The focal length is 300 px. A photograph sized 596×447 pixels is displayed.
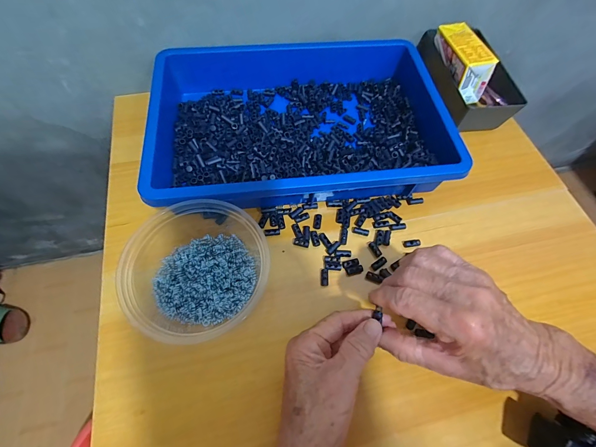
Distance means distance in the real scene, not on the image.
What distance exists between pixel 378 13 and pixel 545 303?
1.428 ft

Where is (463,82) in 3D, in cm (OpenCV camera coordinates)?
(22.8, -19.5, 40.8)

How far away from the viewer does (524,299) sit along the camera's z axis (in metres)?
0.337

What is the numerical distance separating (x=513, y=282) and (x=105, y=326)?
44.9 centimetres

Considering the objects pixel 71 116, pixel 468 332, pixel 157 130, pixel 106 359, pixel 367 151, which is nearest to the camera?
pixel 468 332

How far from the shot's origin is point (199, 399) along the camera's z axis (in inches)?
10.81

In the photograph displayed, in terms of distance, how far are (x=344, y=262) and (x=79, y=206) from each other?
624 millimetres

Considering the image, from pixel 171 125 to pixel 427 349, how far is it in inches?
15.25

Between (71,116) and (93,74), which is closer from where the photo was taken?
(93,74)

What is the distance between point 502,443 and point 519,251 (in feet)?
0.678

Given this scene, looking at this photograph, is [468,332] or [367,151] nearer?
[468,332]

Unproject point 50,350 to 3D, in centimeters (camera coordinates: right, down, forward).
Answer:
(-61.1, 31.4, 73.0)

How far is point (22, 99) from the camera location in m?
0.429

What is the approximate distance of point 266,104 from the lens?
0.445 metres

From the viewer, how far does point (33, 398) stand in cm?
68.3

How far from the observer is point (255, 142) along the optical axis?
15.05 inches

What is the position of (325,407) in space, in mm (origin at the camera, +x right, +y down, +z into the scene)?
(19, 126, 202)

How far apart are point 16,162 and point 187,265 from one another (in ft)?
1.522

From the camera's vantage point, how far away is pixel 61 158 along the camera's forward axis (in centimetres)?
53.7

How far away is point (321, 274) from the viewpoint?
333mm

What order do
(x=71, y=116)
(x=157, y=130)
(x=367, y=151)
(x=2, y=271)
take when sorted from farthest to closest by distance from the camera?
(x=2, y=271)
(x=71, y=116)
(x=367, y=151)
(x=157, y=130)

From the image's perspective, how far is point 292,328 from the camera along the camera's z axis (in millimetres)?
306

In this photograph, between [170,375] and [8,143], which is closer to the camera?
[170,375]
